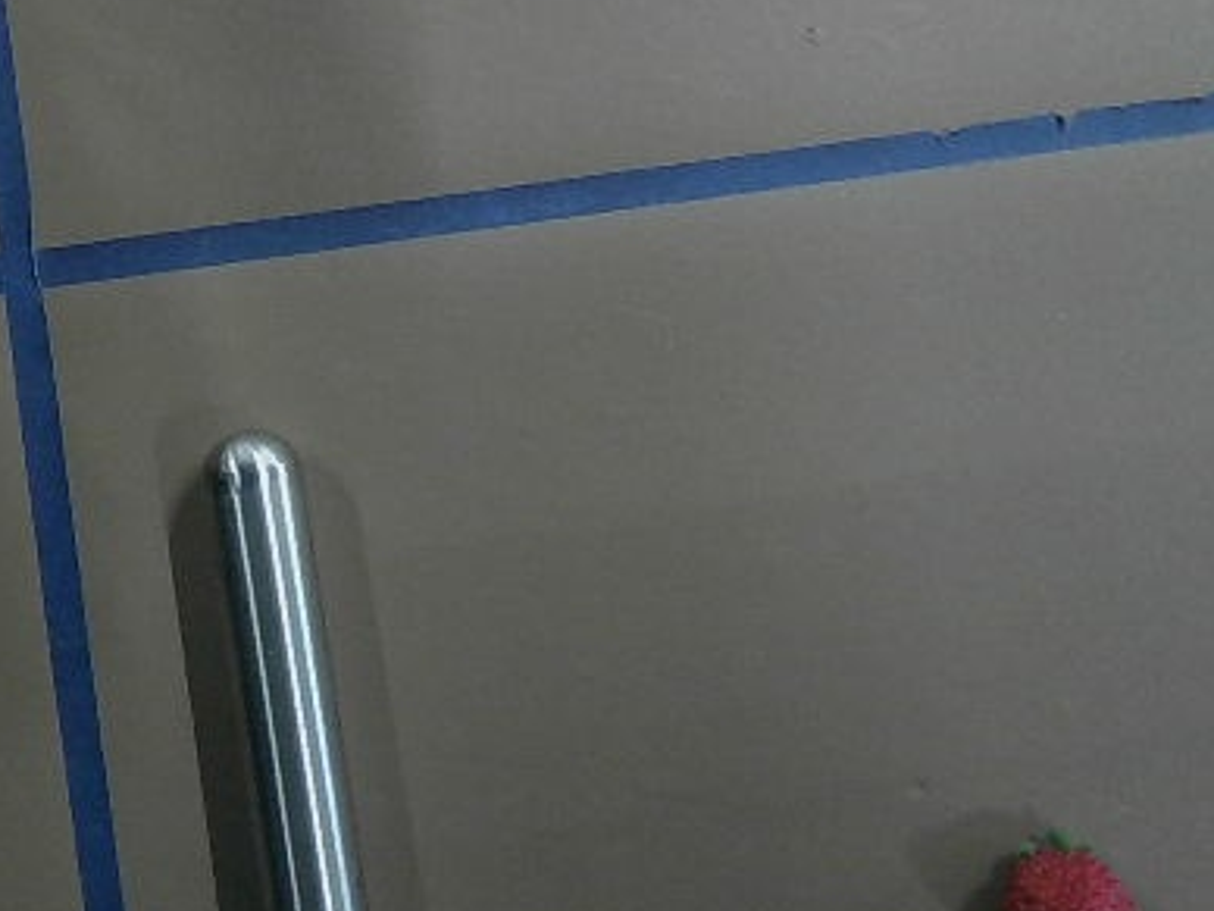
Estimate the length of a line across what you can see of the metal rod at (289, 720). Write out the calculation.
Real size ≈ 1.9 cm
Opposite edges: (253, 726), (334, 713)
Size in the image = √((334 − 253)² + (726 − 713)²) = 82 px
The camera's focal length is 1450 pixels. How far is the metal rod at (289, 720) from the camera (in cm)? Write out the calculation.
Distance = focal length × real size / size in the image = 1450 × 1.9 / 82 = 33.6 cm
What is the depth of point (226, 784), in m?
0.36
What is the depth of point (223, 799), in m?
0.36
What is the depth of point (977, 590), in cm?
36.5
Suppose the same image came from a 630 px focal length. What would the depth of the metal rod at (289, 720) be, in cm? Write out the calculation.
Distance = focal length × real size / size in the image = 630 × 1.9 / 82 = 14.6 cm
